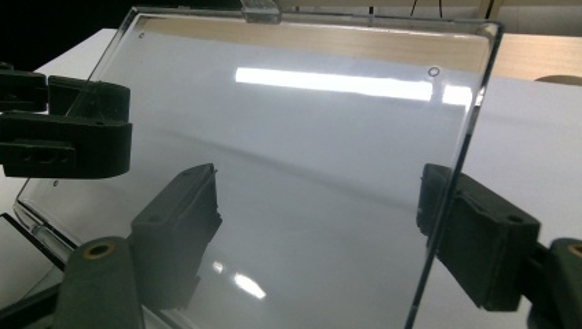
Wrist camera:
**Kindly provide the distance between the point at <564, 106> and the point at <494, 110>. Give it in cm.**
They're about 3.7 cm apart.

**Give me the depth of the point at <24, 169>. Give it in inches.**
About 3.8 in from the camera.

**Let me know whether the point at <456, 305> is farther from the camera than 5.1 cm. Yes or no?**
yes

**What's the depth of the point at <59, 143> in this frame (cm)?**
Maybe 9.1 cm.

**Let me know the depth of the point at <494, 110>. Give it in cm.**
Close to 18.7 cm.

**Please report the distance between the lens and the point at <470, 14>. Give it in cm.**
About 115.6 cm.

